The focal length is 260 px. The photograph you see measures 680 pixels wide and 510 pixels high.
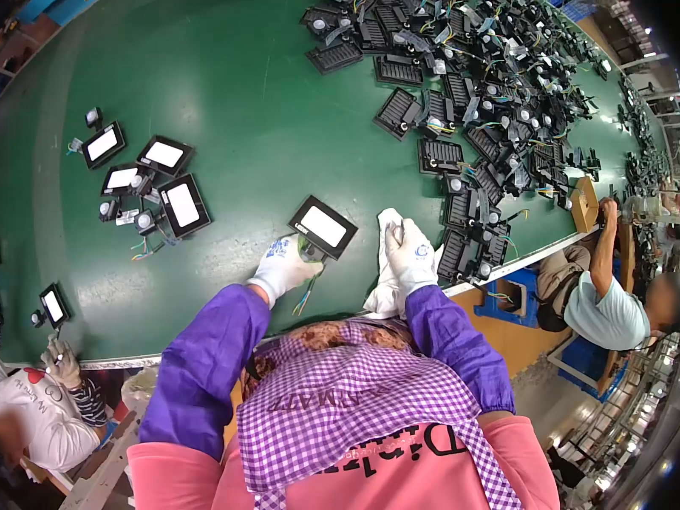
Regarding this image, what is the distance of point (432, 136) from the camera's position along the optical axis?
19.53 inches

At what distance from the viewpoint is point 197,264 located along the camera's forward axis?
1.473ft

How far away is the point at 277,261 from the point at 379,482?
0.316 m

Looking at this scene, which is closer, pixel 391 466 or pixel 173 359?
pixel 391 466

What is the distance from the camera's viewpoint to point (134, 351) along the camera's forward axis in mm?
432

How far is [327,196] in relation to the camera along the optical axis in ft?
1.605

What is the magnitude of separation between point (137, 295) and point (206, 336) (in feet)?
0.998

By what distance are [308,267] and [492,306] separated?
4.242 feet

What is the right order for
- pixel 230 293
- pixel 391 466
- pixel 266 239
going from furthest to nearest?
pixel 266 239 → pixel 230 293 → pixel 391 466

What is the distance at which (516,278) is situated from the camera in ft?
3.424

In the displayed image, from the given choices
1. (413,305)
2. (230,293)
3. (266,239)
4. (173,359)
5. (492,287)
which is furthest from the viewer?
(492,287)

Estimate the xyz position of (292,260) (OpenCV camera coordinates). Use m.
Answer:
(-0.070, 0.008, 0.389)

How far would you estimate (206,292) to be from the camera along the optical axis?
0.457 metres

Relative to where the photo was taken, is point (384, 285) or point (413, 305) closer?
point (413, 305)

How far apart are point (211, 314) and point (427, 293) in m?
0.338

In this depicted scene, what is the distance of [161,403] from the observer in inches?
7.25

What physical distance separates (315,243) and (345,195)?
115mm

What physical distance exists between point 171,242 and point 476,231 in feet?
1.982

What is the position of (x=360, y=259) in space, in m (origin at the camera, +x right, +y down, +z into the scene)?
(0.040, 0.008, 0.501)

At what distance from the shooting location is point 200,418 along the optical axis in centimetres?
20.4

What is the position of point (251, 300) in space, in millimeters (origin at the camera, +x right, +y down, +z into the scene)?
(-115, 60, 326)

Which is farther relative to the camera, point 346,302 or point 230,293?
point 346,302

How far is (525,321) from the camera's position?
3.408 feet
